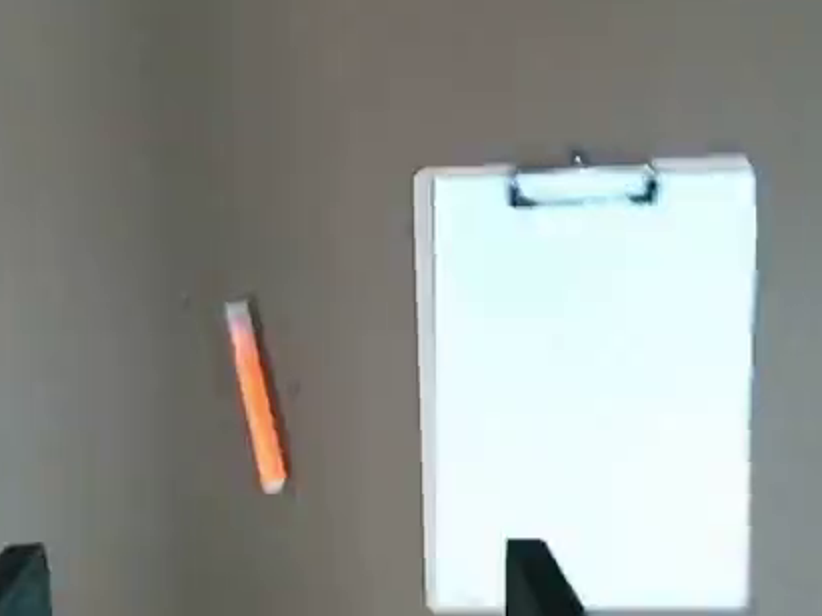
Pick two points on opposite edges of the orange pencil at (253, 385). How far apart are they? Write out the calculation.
True size ≈ 13.6 cm
Edge pixels: (236, 300), (276, 492)
Size in the image = √((276 − 236)² + (492 − 300)²) = 196 px
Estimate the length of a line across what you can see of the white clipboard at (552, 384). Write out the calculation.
True size ≈ 22.0 cm
Edge pixels: (421, 384), (751, 384)
Size in the image = 751 − 421 = 330 px
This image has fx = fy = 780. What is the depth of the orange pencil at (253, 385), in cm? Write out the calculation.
Depth = focal length × true size / size in the image = 780 × 13.6 / 196 = 54.1 cm
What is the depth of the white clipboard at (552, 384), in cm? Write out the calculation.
Depth = focal length × true size / size in the image = 780 × 22.0 / 330 = 52.0 cm
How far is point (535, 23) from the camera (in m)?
0.504
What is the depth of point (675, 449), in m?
0.521
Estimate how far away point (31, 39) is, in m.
0.522
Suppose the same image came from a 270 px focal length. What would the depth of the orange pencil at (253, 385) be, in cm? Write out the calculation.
Depth = focal length × true size / size in the image = 270 × 13.6 / 196 = 18.7 cm
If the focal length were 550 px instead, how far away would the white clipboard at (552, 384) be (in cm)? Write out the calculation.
Depth = focal length × true size / size in the image = 550 × 22.0 / 330 = 36.7 cm
